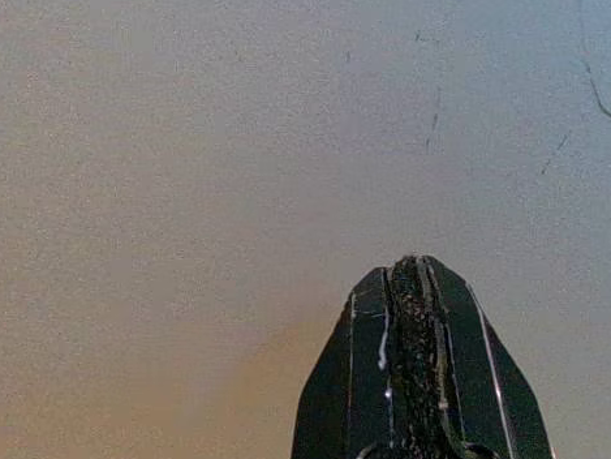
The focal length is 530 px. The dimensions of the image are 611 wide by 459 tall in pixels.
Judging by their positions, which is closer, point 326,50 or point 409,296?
point 409,296

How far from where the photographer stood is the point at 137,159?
128 mm

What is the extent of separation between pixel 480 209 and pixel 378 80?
39 mm

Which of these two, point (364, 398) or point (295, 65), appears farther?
point (295, 65)

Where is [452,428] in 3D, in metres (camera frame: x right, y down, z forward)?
(0.018, 0.025, 0.065)

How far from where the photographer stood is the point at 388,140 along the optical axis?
0.406ft

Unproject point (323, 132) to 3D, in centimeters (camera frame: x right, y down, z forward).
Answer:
(0.4, -2.2, 12.4)

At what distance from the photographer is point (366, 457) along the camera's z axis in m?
0.07

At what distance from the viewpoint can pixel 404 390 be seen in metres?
0.07

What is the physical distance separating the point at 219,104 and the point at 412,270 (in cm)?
6.1

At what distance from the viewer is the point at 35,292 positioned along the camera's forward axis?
14.1cm

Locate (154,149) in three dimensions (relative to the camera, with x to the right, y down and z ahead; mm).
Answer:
(-35, -19, 127)

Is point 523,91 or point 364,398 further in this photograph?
point 523,91

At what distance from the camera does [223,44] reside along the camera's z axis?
12.2cm

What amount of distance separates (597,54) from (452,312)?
0.260ft

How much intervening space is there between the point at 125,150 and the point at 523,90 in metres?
0.09

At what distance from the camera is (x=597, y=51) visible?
11.8 cm

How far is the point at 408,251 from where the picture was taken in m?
0.13

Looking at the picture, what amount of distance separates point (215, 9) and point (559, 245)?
3.85 inches

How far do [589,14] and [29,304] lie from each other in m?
0.15

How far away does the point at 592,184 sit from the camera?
0.403ft
